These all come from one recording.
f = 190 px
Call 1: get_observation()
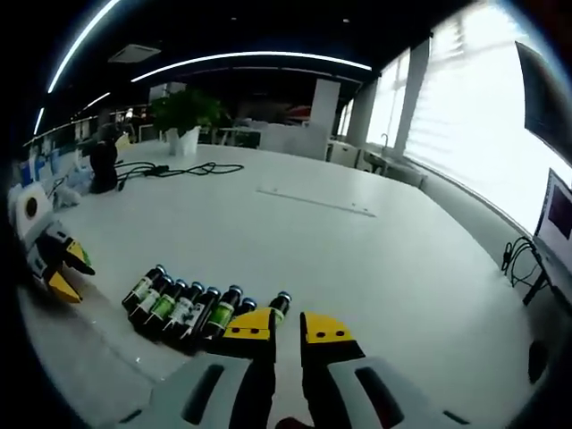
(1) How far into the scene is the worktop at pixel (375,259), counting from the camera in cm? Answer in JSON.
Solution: {"result_cm": 27.6}
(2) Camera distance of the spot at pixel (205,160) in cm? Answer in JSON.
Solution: {"result_cm": 65.4}
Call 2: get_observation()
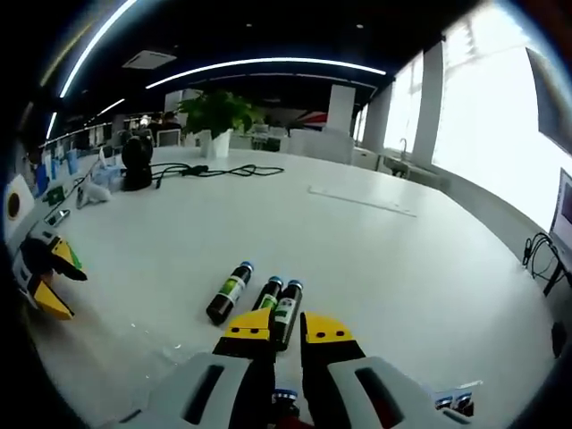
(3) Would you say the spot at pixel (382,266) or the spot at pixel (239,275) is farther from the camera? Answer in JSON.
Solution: {"result": "spot at pixel (382,266)"}
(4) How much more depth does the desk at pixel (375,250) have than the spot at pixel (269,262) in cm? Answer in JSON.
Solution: {"result_cm": 4.6}
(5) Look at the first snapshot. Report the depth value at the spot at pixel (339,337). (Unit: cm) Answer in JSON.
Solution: {"result_cm": 7.5}
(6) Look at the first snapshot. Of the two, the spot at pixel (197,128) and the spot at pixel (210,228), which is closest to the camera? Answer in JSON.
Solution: {"result": "spot at pixel (210,228)"}
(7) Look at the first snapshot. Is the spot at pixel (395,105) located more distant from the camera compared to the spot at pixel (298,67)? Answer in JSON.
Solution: {"result": false}
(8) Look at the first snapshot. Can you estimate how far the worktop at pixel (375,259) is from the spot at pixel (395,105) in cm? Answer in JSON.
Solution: {"result_cm": 313.8}
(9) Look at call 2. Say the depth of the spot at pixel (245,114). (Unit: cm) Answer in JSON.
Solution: {"result_cm": 67.4}
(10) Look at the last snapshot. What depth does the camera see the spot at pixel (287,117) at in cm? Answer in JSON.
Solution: {"result_cm": 536.5}
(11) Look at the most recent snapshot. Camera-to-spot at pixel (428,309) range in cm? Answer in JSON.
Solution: {"result_cm": 15.7}
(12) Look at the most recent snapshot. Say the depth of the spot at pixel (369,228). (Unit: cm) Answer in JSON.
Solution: {"result_cm": 32.1}
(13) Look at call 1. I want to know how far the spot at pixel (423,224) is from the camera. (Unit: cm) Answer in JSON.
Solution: {"result_cm": 45.4}
